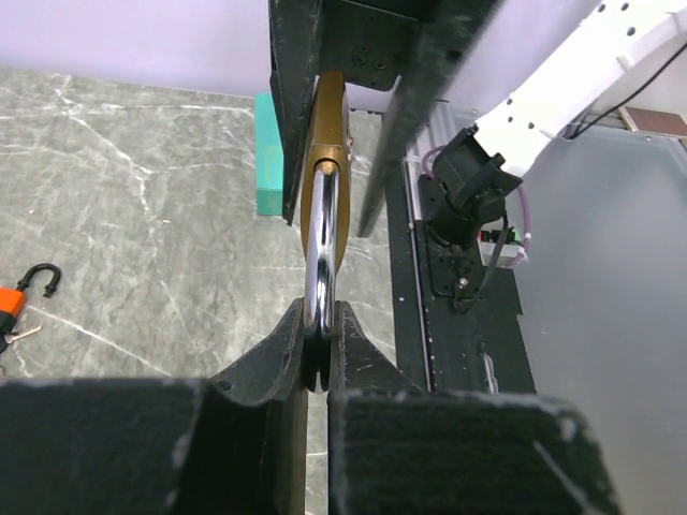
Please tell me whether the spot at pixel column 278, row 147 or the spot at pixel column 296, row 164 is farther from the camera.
The spot at pixel column 278, row 147.

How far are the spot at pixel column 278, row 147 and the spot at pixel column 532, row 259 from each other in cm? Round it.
37 cm.

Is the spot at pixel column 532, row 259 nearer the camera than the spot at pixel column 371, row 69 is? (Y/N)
N.

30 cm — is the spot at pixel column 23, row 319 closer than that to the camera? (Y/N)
N.

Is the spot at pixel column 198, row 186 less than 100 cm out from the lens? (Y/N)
Y.

